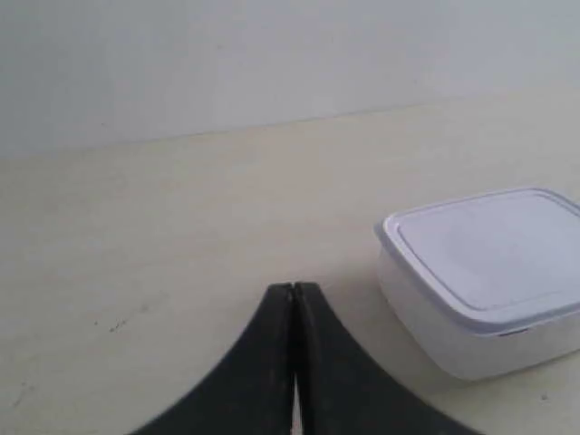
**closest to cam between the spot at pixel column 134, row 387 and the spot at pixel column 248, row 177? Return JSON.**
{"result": "spot at pixel column 134, row 387"}

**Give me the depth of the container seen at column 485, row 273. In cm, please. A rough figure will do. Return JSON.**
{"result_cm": 32}

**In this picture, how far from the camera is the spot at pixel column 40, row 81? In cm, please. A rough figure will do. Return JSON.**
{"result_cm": 58}

